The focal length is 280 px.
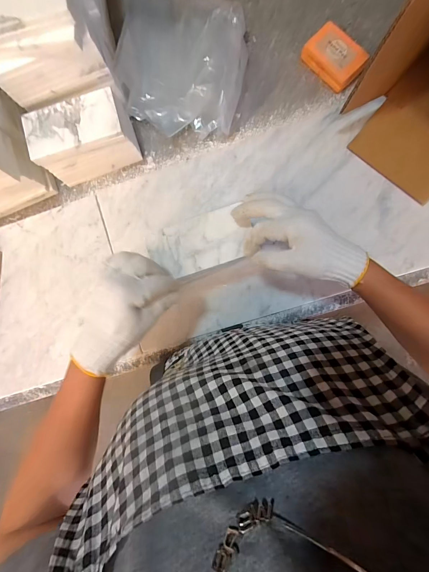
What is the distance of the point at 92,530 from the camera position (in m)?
0.176

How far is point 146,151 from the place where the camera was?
52.7 centimetres

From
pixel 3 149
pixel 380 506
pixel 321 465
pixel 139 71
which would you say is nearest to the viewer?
pixel 380 506

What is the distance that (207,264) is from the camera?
39.8 cm

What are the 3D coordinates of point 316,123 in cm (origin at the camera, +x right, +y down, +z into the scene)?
(17.8, -28.4, 49.6)

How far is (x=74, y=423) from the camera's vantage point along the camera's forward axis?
0.309m

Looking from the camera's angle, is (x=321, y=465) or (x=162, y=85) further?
(x=162, y=85)

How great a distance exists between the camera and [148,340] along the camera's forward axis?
49.2 centimetres

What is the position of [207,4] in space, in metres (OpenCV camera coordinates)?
(-0.012, -0.526, 0.530)

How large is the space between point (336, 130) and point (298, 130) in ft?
0.207

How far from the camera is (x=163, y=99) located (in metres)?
0.499

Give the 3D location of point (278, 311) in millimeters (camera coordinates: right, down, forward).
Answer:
(110, 44, 487)

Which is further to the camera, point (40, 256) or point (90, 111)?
point (40, 256)

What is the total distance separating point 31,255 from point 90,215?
13.6 cm

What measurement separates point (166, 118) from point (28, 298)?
1.341 ft

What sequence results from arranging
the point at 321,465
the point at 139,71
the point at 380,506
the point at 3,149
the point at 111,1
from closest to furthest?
1. the point at 380,506
2. the point at 321,465
3. the point at 3,149
4. the point at 139,71
5. the point at 111,1

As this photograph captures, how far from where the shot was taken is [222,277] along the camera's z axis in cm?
49.0

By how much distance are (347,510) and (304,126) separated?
538 millimetres

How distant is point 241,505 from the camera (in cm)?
15.5

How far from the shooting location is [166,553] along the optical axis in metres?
0.149

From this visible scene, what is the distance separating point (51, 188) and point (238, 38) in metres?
0.417

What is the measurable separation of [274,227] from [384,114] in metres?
0.337

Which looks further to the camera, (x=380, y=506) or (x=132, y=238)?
(x=132, y=238)
